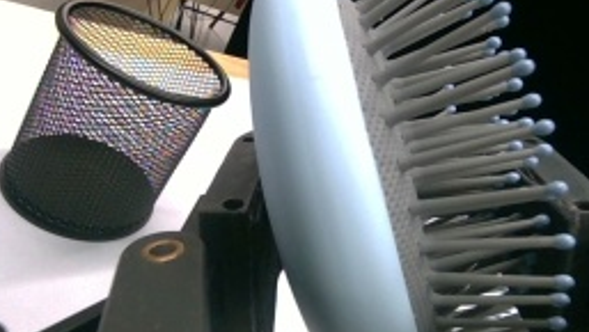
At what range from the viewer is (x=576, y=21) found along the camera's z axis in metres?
1.09

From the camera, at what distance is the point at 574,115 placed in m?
1.12

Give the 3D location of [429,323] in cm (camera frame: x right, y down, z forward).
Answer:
(2.0, 2.4, 7.4)

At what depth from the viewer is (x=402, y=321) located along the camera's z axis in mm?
69

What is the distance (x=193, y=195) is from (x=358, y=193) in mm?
293

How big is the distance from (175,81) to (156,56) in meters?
0.02

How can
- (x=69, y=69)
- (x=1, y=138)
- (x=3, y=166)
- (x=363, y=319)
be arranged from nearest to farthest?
(x=363, y=319), (x=69, y=69), (x=3, y=166), (x=1, y=138)

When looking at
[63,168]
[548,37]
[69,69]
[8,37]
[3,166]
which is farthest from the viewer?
[548,37]

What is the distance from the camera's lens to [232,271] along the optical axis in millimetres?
81

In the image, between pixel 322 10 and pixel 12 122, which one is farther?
pixel 12 122

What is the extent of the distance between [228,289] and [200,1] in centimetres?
176.2

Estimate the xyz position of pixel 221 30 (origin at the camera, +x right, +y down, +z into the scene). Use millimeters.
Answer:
(-294, -550, 2019)

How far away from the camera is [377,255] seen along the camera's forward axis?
68 millimetres

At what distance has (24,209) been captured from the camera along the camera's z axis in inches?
10.31

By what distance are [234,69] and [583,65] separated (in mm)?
888

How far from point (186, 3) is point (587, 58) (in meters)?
1.25

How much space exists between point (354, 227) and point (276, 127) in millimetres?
18

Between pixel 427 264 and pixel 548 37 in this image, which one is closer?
pixel 427 264

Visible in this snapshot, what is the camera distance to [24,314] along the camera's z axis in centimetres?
22.4

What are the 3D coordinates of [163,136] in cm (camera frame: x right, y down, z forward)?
(-6.3, -1.5, 24.9)

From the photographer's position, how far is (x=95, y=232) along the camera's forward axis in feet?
0.89

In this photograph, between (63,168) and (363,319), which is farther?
(63,168)

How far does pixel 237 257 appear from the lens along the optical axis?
3.18 inches
